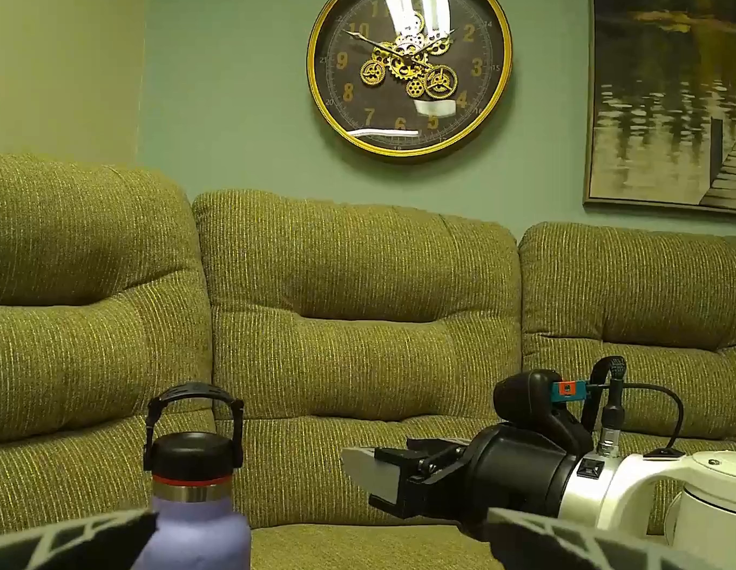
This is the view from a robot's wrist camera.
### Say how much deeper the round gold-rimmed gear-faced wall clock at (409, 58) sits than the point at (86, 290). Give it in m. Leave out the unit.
0.80

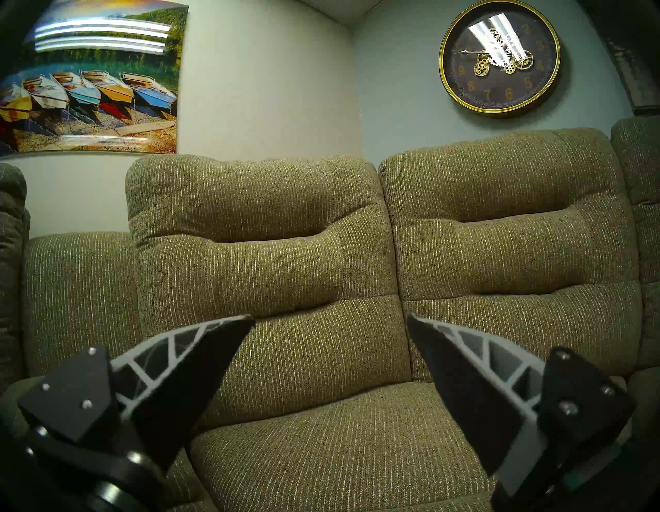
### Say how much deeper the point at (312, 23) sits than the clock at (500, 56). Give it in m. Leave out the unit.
0.53

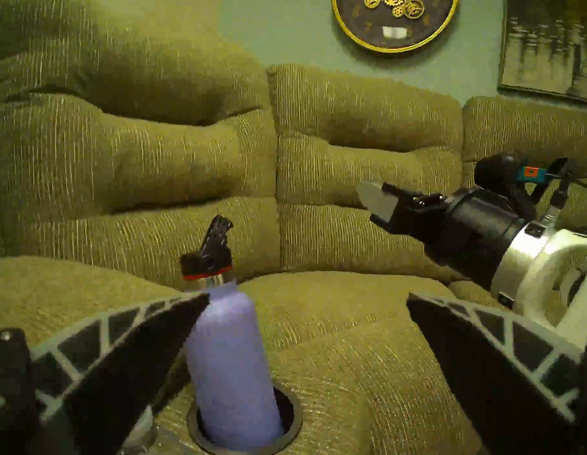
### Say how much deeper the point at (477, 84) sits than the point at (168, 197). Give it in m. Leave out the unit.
0.63

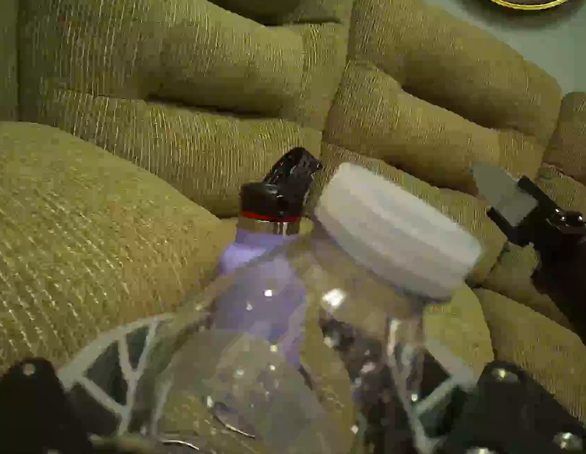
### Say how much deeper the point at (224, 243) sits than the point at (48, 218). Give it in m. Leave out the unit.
0.11

